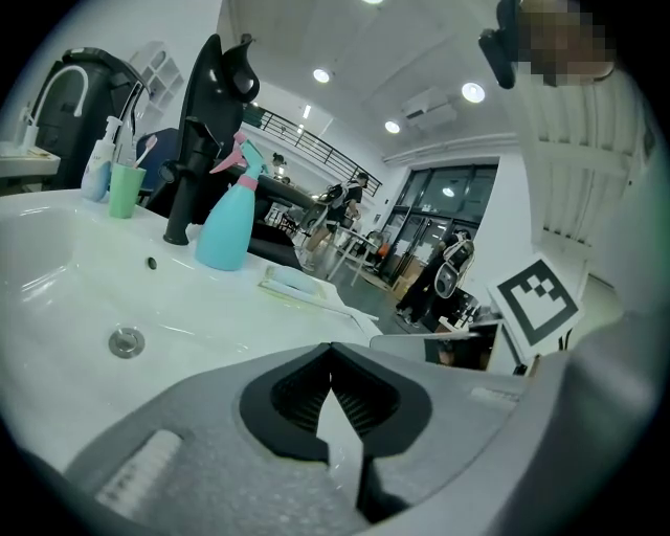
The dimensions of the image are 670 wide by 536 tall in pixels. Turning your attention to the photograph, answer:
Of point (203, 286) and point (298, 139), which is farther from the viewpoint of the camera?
point (298, 139)

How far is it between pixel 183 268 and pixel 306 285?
7.82 inches

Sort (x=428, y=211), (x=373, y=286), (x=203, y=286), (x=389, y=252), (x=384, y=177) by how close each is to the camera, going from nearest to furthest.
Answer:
(x=203, y=286) < (x=373, y=286) < (x=428, y=211) < (x=389, y=252) < (x=384, y=177)

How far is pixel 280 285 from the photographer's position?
25.5cm

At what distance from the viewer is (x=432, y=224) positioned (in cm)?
401.1

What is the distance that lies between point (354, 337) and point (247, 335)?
6.23 inches

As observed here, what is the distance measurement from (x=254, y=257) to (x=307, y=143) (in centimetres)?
591.4

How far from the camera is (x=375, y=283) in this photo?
3.689 m

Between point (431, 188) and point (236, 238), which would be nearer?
point (236, 238)

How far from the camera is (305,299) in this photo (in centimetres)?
26.2

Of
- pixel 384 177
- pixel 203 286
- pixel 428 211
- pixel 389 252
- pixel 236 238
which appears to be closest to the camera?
pixel 203 286

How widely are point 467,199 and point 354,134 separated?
4492mm

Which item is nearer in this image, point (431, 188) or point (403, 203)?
point (431, 188)

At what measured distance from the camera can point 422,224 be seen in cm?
428.3

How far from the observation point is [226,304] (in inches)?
6.83

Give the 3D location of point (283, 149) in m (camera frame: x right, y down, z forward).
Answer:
(-1.531, -3.705, 4.235)

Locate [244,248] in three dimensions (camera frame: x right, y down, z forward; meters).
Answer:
(-0.144, -0.028, 0.241)

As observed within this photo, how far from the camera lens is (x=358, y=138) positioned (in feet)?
16.392

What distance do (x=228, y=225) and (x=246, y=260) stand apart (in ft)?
0.294

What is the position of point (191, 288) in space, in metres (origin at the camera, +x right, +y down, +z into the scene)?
(-0.175, 0.028, 0.158)

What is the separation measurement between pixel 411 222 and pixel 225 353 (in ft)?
17.925

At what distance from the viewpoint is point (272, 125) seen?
12.699 feet

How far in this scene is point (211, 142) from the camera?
166 mm
